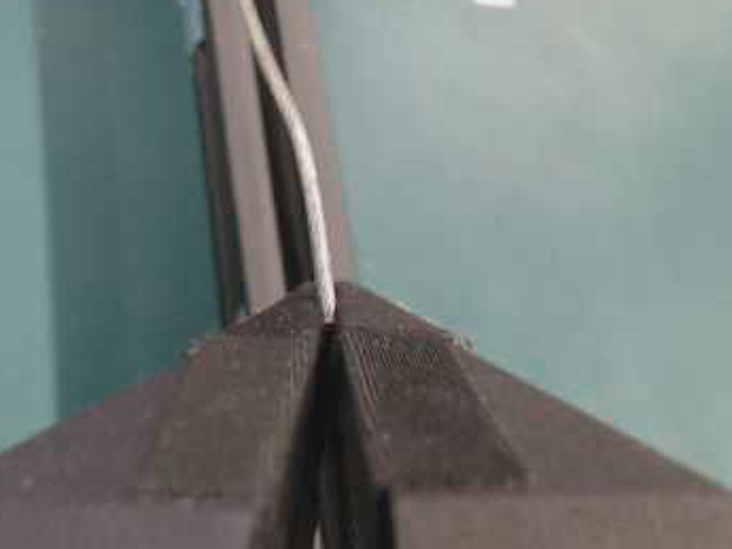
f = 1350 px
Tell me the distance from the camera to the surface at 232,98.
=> Approx. 23.7 centimeters.
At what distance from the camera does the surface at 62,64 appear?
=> Approx. 27.4 centimeters.
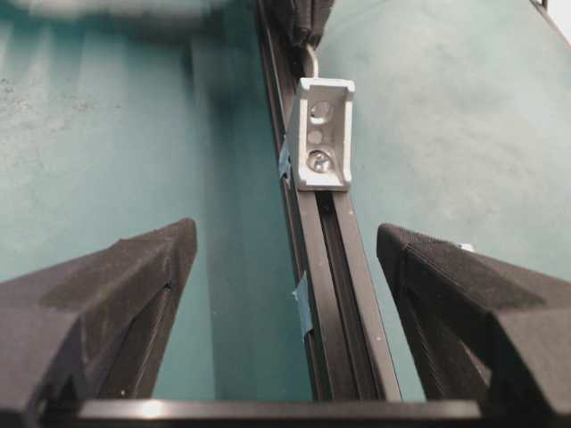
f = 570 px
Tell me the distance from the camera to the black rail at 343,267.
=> Approx. 18.0 centimeters.
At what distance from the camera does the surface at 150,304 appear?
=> Approx. 13.4 centimeters.
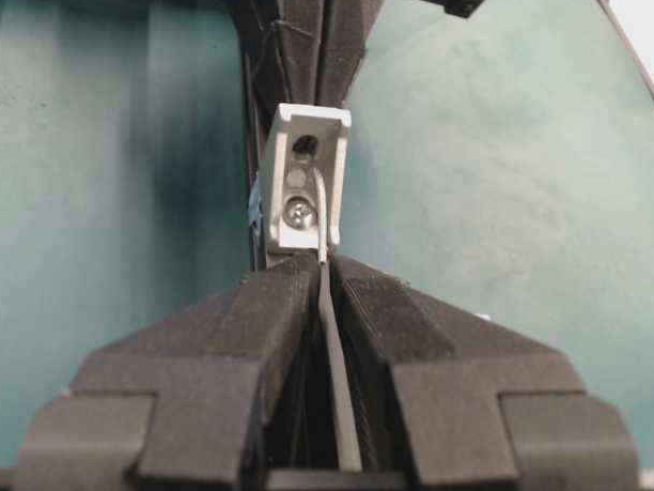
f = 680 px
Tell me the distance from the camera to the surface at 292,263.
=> Approx. 15.3 centimeters.
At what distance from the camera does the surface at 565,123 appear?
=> Approx. 30.8 centimeters.
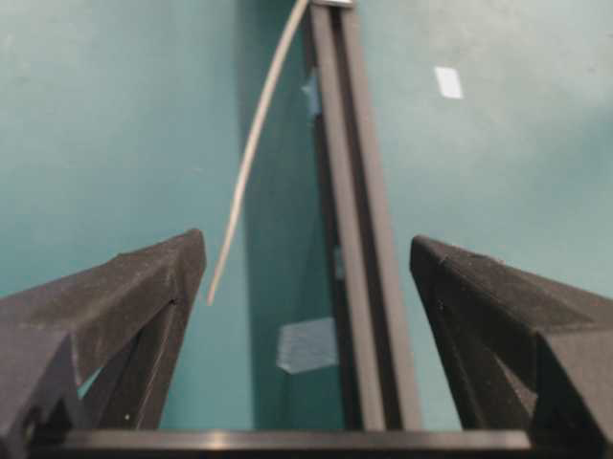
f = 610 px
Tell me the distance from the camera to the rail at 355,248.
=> Approx. 20.8 centimeters.
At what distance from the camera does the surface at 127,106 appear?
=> Approx. 25.3 centimeters.
